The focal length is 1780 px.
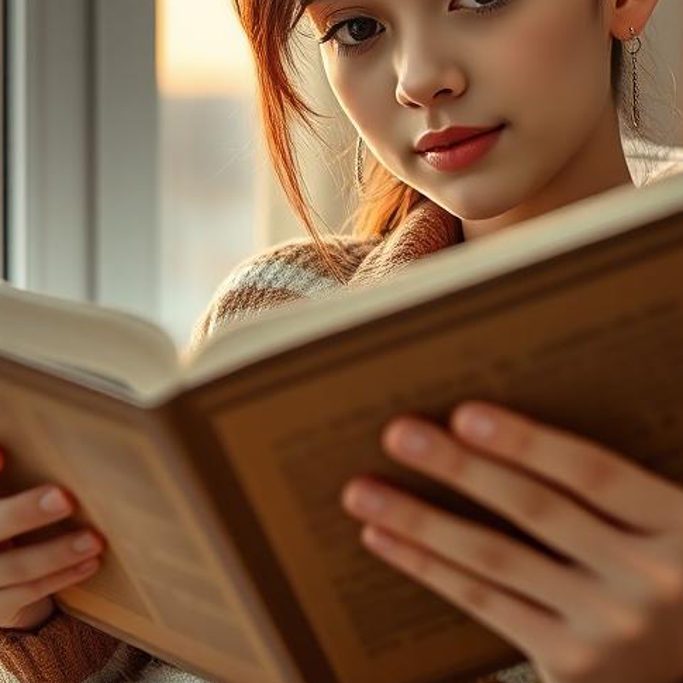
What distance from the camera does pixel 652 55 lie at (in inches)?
90.2

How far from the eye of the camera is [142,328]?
2.38 ft

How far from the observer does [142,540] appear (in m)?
0.82

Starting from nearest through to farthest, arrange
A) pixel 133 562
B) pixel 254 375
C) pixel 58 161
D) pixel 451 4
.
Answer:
pixel 254 375
pixel 133 562
pixel 451 4
pixel 58 161

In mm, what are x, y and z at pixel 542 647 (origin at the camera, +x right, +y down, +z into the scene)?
(83, 127, 743)

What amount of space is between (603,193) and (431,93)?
189 millimetres

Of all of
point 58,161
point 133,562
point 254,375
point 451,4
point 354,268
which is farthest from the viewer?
point 58,161

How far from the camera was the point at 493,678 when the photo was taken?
108 centimetres

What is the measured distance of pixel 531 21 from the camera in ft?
3.76

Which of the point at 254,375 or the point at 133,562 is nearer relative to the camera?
the point at 254,375

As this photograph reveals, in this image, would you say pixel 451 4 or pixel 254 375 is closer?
pixel 254 375

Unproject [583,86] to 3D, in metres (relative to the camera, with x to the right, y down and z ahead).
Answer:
(0.16, -0.17, 1.18)

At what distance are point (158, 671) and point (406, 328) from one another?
0.59 meters

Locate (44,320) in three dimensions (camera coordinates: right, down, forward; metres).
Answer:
(-0.13, -0.01, 0.77)

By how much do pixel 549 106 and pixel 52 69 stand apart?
3.47 feet

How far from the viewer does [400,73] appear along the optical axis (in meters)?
1.14

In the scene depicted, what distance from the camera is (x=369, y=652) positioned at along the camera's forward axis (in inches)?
30.3

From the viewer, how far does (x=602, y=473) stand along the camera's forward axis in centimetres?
72

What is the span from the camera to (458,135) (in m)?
1.15

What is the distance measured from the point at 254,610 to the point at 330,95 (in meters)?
1.35

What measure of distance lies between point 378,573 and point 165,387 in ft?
0.45

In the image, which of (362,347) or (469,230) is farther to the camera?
(469,230)

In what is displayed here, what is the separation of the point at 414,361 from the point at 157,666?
0.58m
